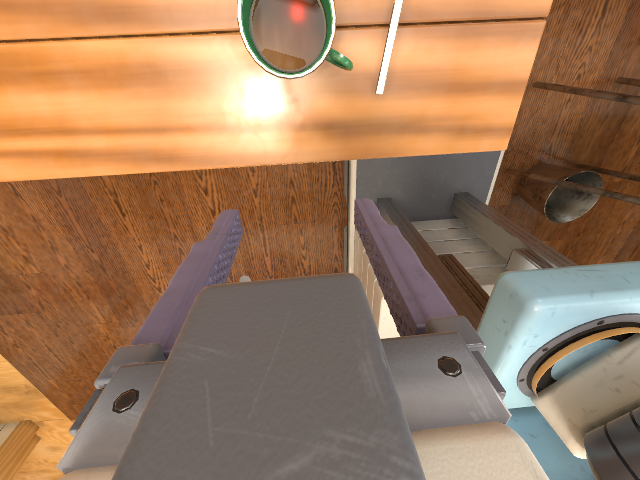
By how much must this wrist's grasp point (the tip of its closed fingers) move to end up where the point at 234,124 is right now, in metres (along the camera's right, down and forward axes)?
(-0.096, -0.133, 0.174)

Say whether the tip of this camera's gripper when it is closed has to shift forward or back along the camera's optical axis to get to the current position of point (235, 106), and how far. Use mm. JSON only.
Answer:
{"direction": "forward", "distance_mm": 163}

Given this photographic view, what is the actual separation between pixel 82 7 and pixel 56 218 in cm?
130.9

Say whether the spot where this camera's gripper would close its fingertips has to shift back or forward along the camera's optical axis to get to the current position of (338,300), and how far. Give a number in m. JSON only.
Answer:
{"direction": "back", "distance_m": 0.123}

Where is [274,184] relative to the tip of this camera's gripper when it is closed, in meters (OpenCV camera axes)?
(-0.188, -0.231, 1.009)

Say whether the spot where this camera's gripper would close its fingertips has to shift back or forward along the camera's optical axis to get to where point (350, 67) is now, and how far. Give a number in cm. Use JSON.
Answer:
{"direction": "forward", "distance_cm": 9.5}

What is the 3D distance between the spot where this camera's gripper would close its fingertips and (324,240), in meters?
1.179

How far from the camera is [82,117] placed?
1.066 feet

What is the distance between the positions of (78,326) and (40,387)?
738 millimetres

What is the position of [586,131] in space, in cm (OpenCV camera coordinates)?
(115.9, -47.2, 115.6)

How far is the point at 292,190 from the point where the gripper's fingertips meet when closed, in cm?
105.6

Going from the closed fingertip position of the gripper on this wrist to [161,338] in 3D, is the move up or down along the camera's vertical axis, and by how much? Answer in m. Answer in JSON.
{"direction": "down", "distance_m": 0.044}

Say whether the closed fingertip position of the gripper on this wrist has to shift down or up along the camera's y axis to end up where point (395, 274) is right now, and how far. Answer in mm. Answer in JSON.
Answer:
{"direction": "down", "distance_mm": 28}

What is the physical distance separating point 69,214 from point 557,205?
86.91 inches

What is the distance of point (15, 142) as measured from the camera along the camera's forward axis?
33.4 cm

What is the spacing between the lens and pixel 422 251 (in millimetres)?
693

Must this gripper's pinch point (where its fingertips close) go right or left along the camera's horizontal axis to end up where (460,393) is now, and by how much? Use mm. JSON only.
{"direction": "right", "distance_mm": 41}

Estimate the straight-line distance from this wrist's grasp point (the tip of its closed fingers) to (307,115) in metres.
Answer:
0.227

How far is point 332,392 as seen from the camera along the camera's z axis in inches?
1.24

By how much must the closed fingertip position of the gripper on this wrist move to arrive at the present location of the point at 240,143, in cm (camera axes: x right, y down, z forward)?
(-9.2, -11.3, 18.6)
